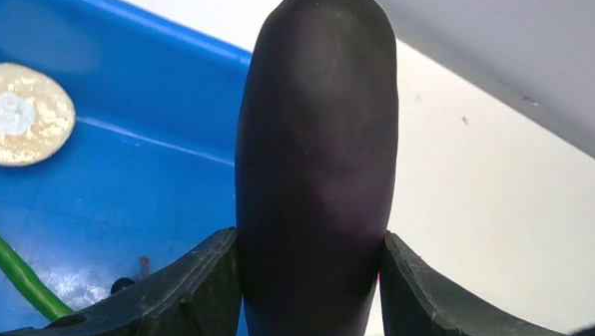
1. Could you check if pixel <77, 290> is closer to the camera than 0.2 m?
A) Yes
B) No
B) No
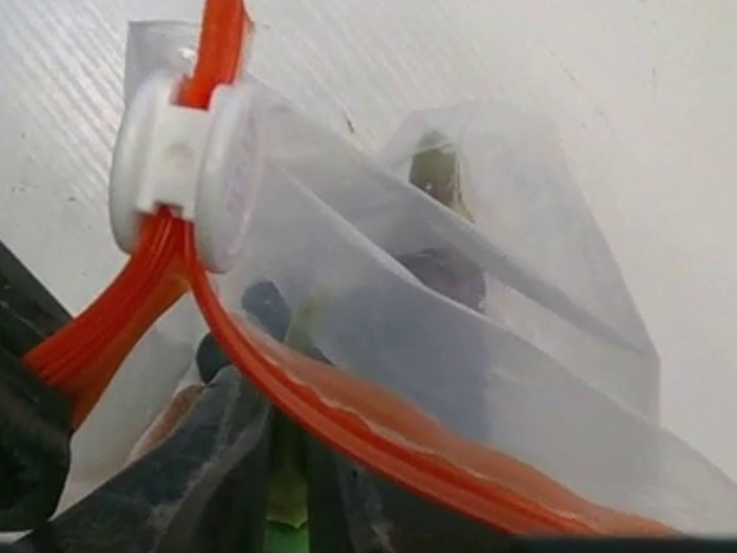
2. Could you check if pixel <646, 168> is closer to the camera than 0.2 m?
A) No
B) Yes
A) No
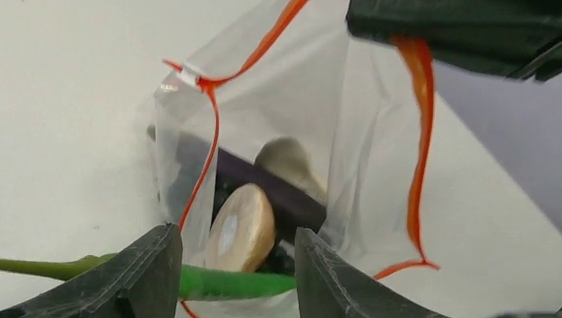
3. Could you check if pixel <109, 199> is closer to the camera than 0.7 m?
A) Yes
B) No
A) Yes
